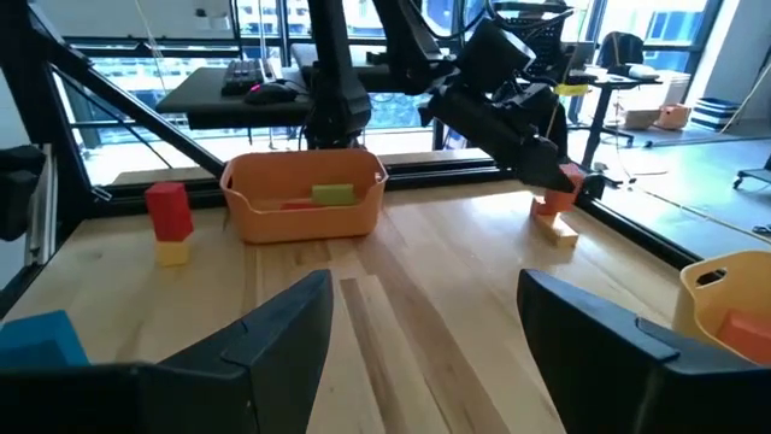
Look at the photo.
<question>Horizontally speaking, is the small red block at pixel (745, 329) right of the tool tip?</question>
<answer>Yes</answer>
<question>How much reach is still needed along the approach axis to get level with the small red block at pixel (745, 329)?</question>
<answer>Approx. 19.4 cm</answer>
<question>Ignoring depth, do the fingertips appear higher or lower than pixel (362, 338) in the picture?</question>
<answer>Higher</answer>
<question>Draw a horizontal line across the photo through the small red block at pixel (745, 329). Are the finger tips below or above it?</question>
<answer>Above</answer>
